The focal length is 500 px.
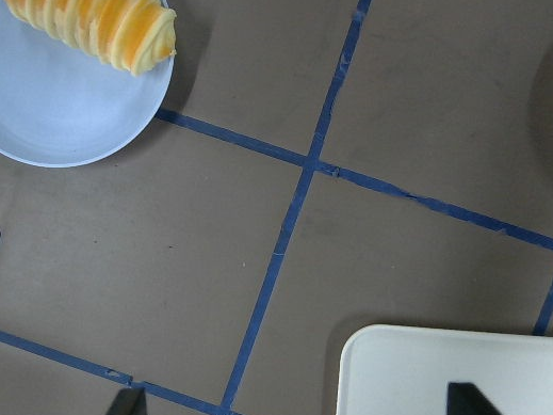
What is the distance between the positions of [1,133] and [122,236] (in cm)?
13.5

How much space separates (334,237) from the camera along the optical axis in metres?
0.43

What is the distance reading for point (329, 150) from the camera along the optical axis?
0.42 meters

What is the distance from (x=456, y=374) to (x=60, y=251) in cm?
36.3

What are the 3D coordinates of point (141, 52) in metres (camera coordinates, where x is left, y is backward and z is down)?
(0.101, -0.369, -0.116)

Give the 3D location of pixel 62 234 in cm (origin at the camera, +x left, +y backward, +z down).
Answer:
(18.8, -42.6, 2.3)

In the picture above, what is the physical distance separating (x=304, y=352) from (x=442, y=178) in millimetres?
191

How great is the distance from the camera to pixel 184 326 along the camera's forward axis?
0.43m

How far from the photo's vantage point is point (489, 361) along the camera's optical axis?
432 mm

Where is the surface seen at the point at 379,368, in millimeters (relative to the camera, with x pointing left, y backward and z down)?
(-90, -432, 140)

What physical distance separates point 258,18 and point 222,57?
0.04 metres

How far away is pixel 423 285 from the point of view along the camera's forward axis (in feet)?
1.41

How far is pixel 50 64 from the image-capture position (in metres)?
0.42

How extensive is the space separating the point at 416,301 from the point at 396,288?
20 mm

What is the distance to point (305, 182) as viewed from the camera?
0.43 meters

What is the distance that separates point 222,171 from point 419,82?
0.18 m

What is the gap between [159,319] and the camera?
430 millimetres

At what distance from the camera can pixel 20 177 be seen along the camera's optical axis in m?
0.42
